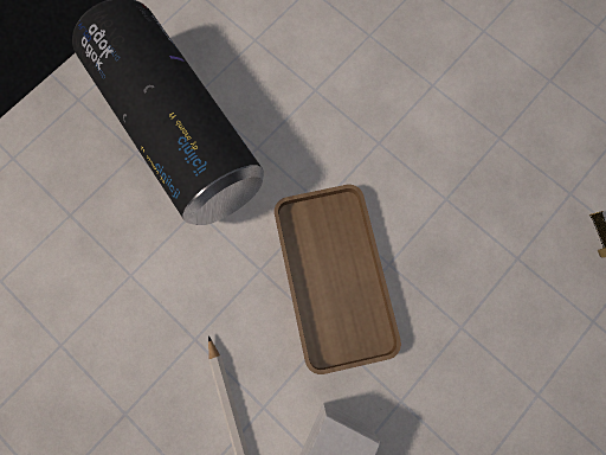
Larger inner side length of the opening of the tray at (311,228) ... 10.0 centimetres
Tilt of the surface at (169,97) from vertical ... 79 deg
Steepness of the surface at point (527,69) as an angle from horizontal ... 0 deg
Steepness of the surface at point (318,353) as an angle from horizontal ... 0 deg
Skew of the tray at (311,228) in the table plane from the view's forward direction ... 12 deg
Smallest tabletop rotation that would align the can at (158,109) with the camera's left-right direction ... 55 deg
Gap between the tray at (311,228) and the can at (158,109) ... 1.3 centimetres
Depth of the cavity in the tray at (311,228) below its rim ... 0.8 centimetres
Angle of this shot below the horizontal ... 78 deg
